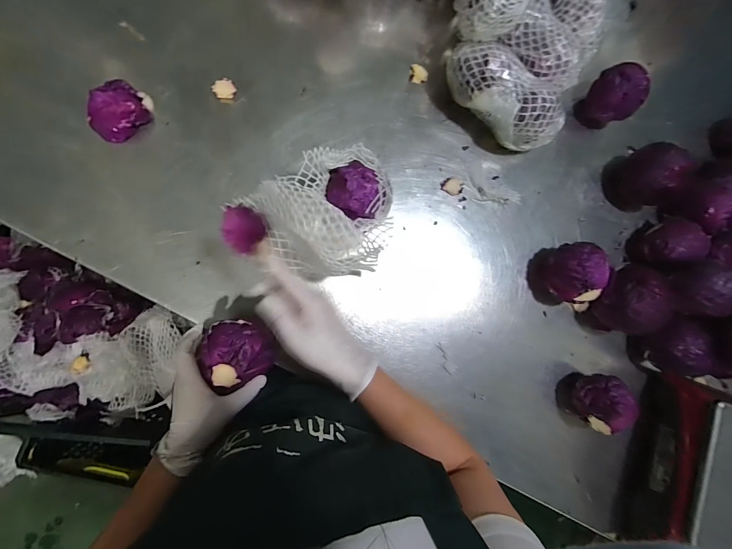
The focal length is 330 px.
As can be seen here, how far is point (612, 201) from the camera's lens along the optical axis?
23.58 inches

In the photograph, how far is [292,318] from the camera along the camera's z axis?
0.330m

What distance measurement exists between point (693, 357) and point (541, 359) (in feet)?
0.743

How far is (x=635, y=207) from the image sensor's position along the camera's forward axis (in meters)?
0.593

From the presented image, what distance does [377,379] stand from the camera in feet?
1.183

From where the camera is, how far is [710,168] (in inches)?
22.82

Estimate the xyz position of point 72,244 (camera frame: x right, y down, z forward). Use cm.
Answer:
(-38.5, -3.9, 42.8)

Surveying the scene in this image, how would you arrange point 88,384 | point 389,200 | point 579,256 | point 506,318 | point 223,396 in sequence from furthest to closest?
point 88,384, point 506,318, point 579,256, point 389,200, point 223,396

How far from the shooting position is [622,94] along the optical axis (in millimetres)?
511

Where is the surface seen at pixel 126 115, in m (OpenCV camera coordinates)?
(-0.320, -0.212, 0.436)

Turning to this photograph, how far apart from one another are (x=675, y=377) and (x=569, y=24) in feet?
1.931

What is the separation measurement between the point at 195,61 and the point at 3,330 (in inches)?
23.17

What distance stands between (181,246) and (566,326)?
62.8 cm

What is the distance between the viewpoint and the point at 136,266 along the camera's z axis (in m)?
0.436

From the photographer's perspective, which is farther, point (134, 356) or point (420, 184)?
point (134, 356)

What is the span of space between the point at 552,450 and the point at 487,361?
0.663ft

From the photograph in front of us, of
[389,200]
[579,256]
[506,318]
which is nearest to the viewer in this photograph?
[389,200]

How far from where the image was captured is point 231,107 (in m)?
0.485

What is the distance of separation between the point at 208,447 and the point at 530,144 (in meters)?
0.610

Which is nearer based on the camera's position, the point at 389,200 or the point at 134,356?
the point at 389,200

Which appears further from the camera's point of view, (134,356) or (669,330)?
(134,356)

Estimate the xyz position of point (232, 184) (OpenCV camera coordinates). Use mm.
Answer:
(-195, -131, 478)

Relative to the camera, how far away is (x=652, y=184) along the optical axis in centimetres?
52.6
